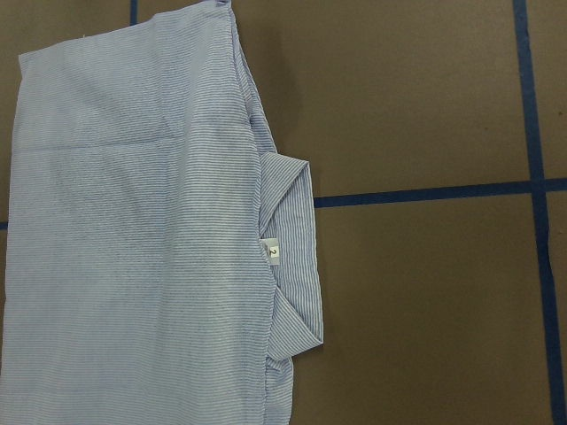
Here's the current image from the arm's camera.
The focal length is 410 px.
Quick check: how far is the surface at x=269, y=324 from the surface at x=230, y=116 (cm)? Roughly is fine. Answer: 20 cm.
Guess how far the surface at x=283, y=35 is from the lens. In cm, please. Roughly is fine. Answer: 41 cm.
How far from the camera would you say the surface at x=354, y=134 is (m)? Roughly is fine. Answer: 0.38 m.
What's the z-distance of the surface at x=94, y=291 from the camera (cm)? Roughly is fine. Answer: 44 cm.
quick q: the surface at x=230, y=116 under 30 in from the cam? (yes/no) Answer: Yes.
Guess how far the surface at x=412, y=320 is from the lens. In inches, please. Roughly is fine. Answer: 14 in.
